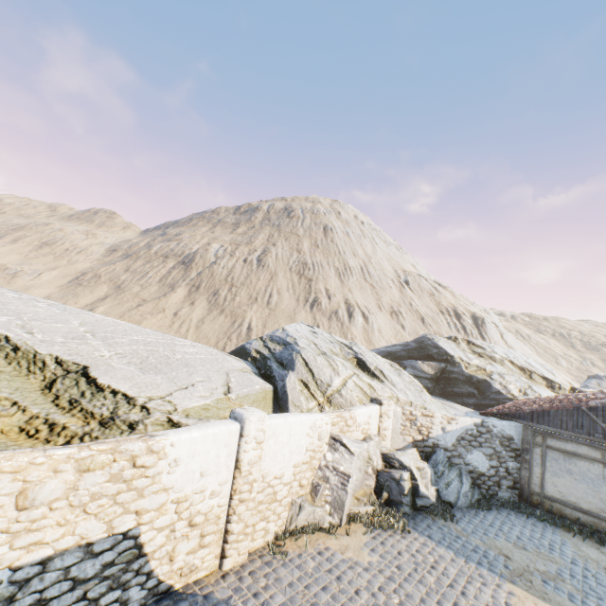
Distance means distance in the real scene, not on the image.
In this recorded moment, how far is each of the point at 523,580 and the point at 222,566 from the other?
733cm

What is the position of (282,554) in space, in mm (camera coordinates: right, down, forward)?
(-482, 5954, 7176)

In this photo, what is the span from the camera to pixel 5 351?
7.88 metres

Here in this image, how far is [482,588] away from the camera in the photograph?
7027 millimetres

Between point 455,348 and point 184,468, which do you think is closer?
point 184,468

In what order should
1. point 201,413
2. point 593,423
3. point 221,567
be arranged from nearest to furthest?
1. point 221,567
2. point 201,413
3. point 593,423

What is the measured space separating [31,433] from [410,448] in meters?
11.4

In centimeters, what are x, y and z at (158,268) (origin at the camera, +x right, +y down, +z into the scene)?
(-2626, -628, 5509)

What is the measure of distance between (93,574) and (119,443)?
1998mm

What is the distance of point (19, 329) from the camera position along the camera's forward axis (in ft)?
27.7

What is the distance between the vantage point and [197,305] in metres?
45.6

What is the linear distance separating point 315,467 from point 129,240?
80.3 metres

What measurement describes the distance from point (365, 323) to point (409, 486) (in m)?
36.3

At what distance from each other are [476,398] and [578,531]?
13055 mm

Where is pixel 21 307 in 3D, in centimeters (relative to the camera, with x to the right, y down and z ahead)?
(-867, 13, 933)

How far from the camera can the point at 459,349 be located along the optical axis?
2561 centimetres

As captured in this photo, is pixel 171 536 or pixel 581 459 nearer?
pixel 171 536

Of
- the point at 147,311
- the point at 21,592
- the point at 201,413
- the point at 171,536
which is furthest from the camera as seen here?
the point at 147,311

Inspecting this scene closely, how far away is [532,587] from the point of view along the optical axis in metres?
7.29

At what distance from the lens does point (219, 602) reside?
5.73 meters

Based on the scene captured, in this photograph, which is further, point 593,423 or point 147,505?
point 593,423

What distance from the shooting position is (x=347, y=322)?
45.0 m

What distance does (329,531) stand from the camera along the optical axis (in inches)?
324
